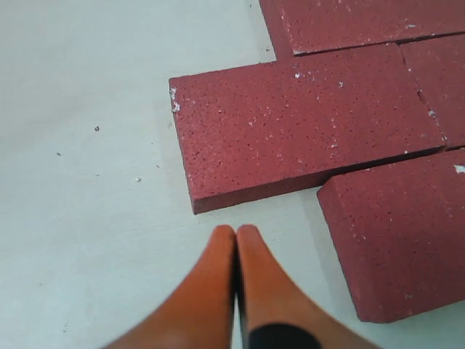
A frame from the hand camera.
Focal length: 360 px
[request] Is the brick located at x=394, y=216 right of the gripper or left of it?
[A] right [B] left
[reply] A
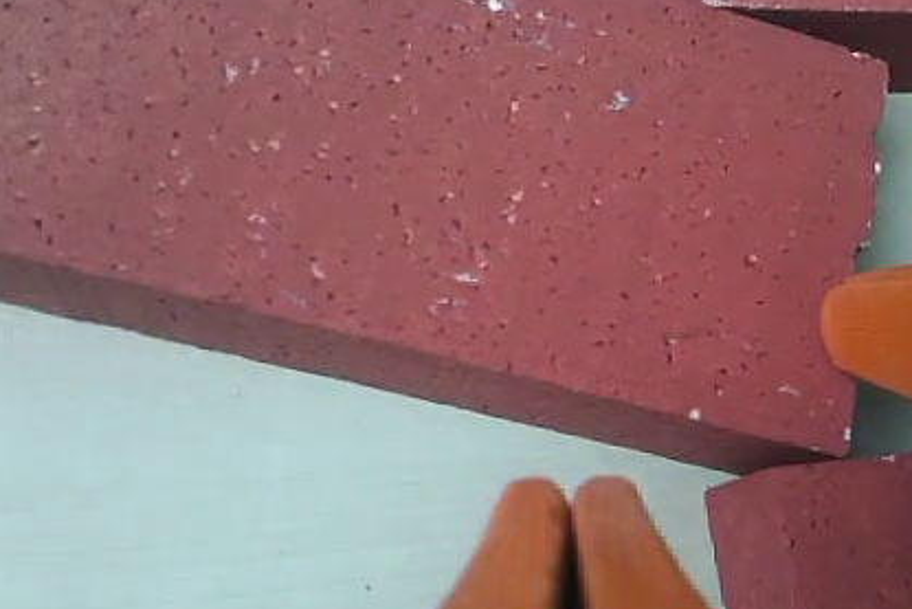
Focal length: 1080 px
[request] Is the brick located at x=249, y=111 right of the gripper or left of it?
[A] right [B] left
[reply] B
